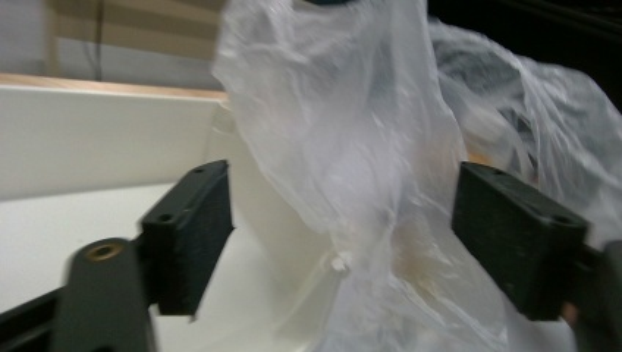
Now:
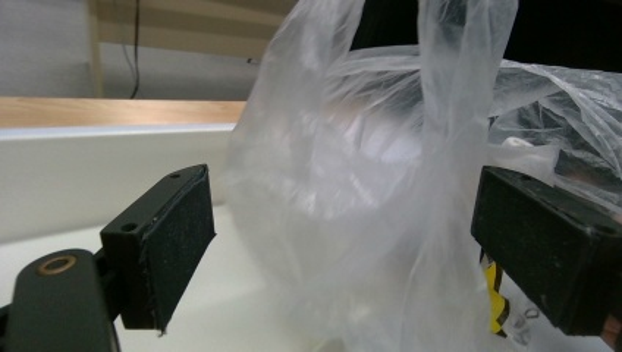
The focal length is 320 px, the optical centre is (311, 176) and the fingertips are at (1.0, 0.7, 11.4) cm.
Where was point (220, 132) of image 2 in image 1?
[206, 103]
